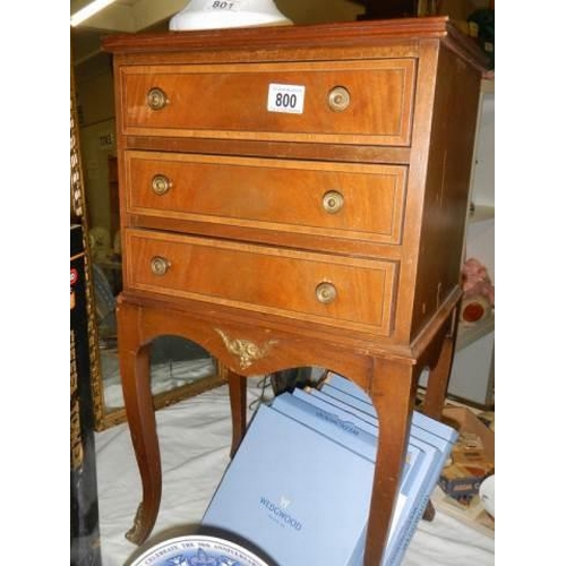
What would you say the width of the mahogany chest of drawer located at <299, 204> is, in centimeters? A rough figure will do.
46 cm
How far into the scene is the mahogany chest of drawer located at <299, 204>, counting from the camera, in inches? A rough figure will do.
44 in
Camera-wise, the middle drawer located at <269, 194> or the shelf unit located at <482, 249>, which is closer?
the middle drawer
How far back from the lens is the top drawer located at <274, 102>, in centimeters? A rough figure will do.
111 cm
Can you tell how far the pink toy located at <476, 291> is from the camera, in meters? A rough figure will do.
1.87 m
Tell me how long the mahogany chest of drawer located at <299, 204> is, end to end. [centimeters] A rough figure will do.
72 cm
